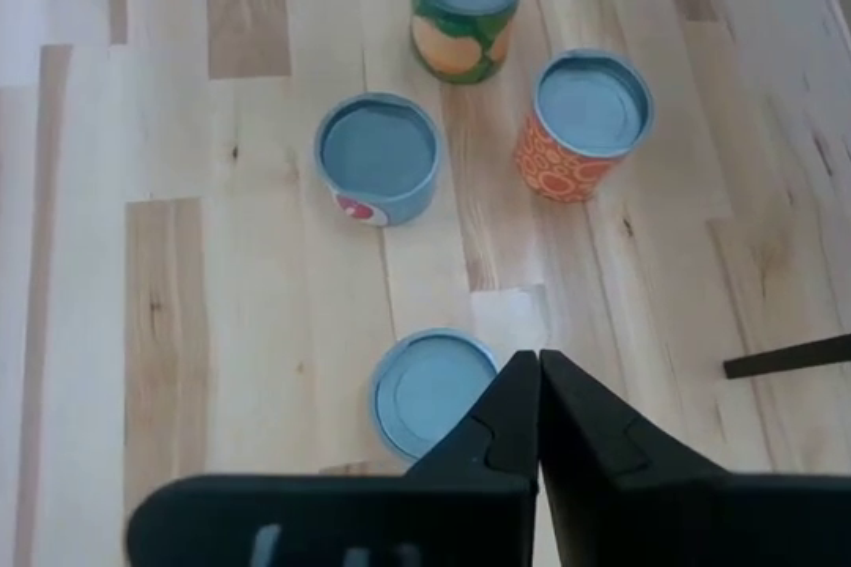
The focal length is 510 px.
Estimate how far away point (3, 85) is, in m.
0.28
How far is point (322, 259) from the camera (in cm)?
28.1
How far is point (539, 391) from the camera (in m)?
0.09
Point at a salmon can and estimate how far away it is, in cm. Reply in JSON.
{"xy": [588, 120], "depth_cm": 26.8}
